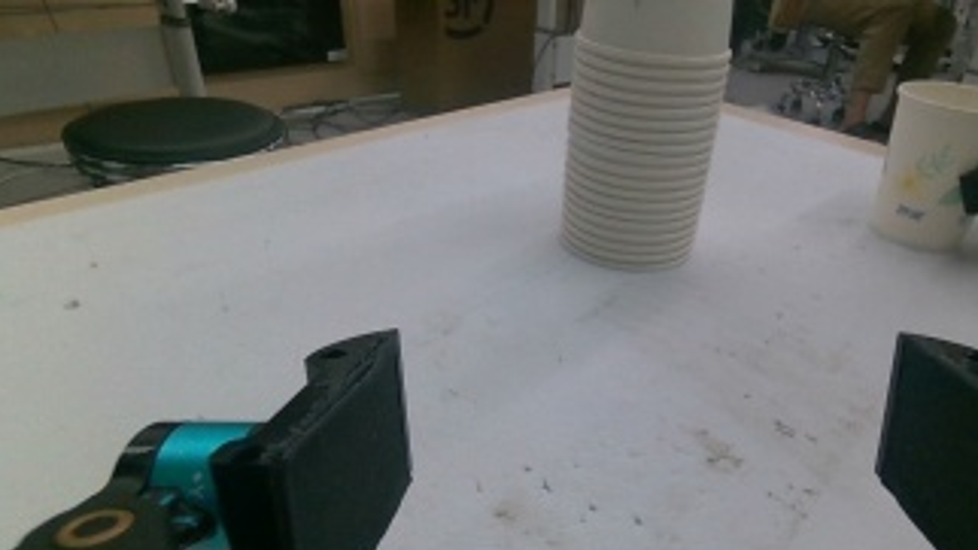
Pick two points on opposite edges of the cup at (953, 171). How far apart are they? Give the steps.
Real size ≈ 10.0 cm
Edges: (937, 249), (972, 86)
Apparent size = √((972 − 937)² + (249 − 86)²) = 167 px
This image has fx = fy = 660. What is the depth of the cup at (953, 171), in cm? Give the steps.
Depth = focal length × real size / apparent size = 660 × 10.0 / 167 = 39.5 cm
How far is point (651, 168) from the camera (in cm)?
30.3
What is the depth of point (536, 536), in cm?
19.1
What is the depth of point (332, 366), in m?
0.088
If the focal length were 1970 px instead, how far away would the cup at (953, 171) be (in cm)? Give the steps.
Depth = focal length × real size / apparent size = 1970 × 10.0 / 167 = 118.0 cm
